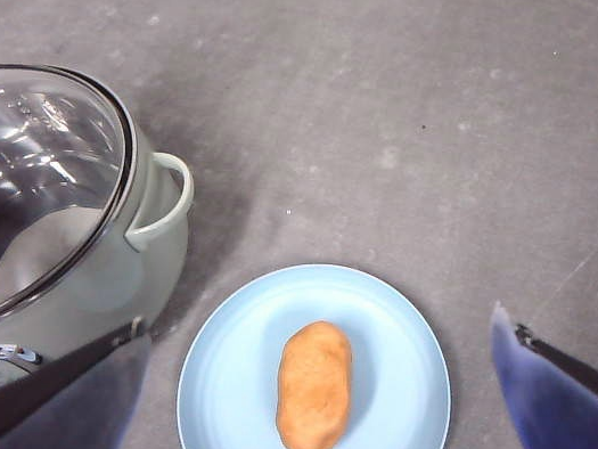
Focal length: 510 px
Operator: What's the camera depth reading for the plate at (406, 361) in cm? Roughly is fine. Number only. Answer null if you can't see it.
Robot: 39
